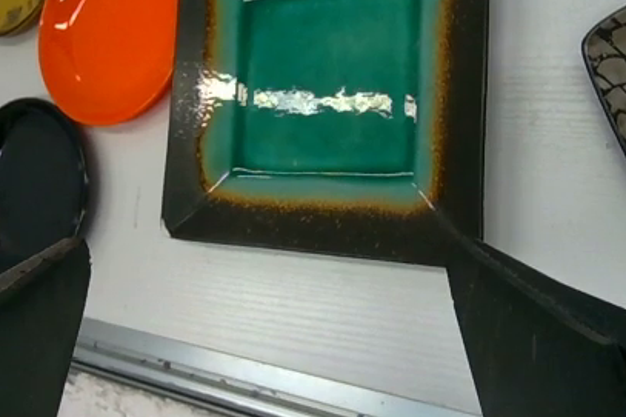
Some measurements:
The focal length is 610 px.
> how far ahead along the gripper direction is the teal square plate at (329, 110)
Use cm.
Approx. 18.2 centimetres
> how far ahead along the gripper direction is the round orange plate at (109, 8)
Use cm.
Approx. 31.6 centimetres
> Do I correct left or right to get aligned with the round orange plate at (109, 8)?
Left
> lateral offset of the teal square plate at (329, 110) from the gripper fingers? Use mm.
Right by 37 millimetres
